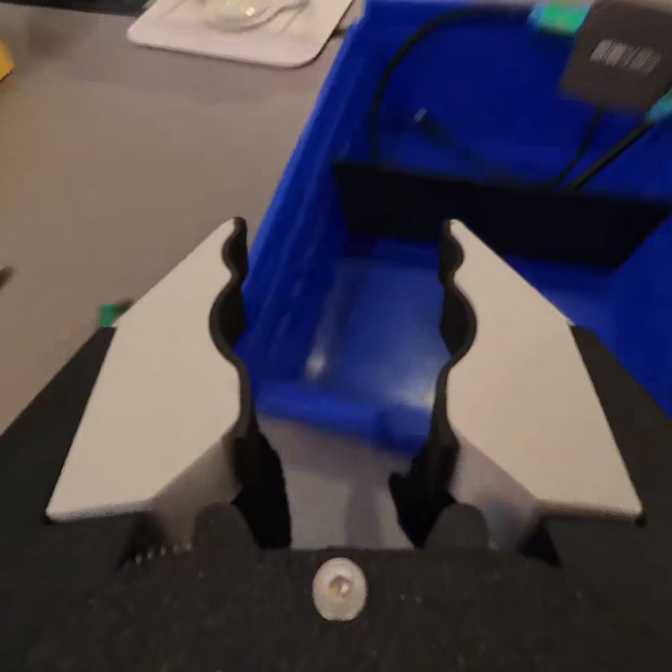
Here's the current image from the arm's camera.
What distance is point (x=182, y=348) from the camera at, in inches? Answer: 3.5 in
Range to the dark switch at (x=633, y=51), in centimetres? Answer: 25.0 cm
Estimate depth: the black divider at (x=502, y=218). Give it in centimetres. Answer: 27.7 cm
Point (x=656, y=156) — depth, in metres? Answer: 0.270 m
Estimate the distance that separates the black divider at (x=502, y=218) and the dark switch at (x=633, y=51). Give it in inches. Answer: 4.9 in
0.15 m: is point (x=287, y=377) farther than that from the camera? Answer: Yes
